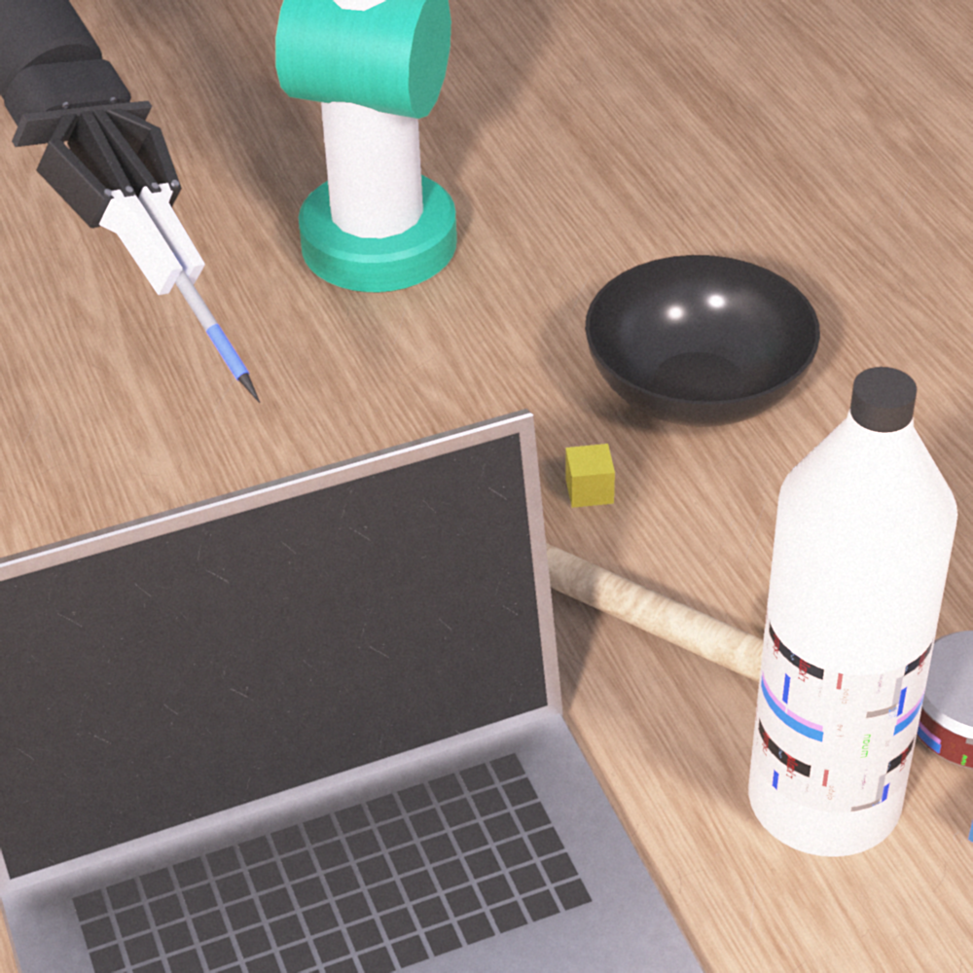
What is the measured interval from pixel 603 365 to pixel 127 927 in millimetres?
498

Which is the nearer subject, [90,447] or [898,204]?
[90,447]

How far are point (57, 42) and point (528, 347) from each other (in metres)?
0.41

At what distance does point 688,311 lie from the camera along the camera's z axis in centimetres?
148.7

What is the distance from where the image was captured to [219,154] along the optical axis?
65.87 inches

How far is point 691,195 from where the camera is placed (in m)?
1.62

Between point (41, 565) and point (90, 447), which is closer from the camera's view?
point (41, 565)

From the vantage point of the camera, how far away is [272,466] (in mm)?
1407

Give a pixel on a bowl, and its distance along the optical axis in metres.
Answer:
(702, 339), 1.484 metres

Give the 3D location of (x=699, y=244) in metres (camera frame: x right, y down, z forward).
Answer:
(0.161, -0.183, 1.573)

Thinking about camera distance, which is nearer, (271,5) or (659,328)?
(659,328)

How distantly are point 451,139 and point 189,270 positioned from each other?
49.3 centimetres

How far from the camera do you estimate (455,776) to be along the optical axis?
119.6 centimetres

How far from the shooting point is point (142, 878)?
1150 millimetres

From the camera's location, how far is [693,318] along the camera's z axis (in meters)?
1.49

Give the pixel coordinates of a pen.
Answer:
(215, 332)

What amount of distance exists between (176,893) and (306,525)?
221mm

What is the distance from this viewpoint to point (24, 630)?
3.505 ft

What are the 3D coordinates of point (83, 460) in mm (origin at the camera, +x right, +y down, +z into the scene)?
(-275, -18, 1415)
